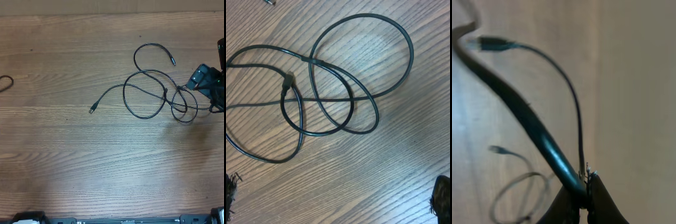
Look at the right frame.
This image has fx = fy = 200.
please estimate depth for the plug at (488,43)
Give it in centimeters. -> 45.0 centimetres
Okay, the spot at (471,206) versus the spot at (589,148): which one's closer to the camera? -> the spot at (471,206)
Which one is closer to the lens, the spot at (476,136) or the spot at (571,156), in this image? -> the spot at (476,136)
Please estimate how far the spot at (589,148) lies from the plug at (488,43). Give it in centimeters. -> 49.8 centimetres
From the camera, how far is the spot at (558,66)? Give it in centimeters. -> 58.9 centimetres
Tell me if the spot at (577,50) is nearer to the camera than 30 centimetres. (Y/N) -> N
Q: distance between the spot at (643,32) and the spot at (577,50)? Give it in centimeters. -> 20.4 centimetres
Along the viewing direction, how far away is the spot at (643,32)? Give it in centimeters. -> 57.6 centimetres
